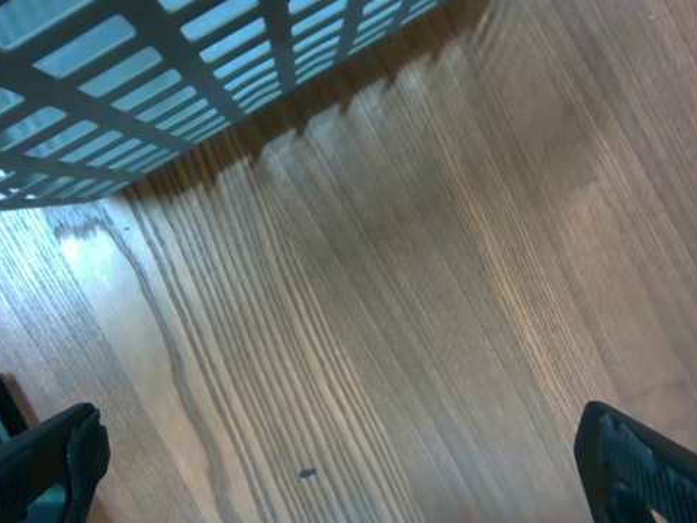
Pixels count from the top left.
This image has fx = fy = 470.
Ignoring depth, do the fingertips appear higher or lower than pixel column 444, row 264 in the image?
In the image, the fingertips appear lower than pixel column 444, row 264.
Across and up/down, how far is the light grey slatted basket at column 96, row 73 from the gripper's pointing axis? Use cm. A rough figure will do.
To center the light grey slatted basket at column 96, row 73 on the tool axis, the gripper moves 7cm to the left and 6cm up.
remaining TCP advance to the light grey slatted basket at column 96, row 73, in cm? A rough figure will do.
The light grey slatted basket at column 96, row 73 is 8cm ahead.
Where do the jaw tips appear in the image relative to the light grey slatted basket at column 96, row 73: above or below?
In the image, the jaw tips are below the light grey slatted basket at column 96, row 73.
